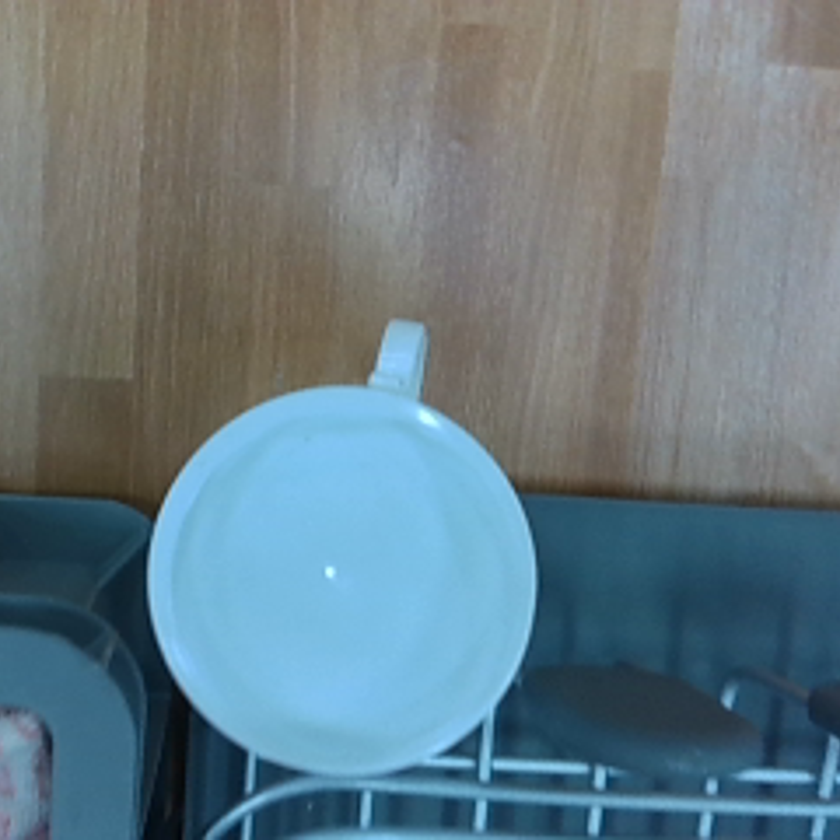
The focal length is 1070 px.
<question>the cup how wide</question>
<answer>6.5 cm</answer>
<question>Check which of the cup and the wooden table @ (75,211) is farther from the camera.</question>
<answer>the wooden table</answer>
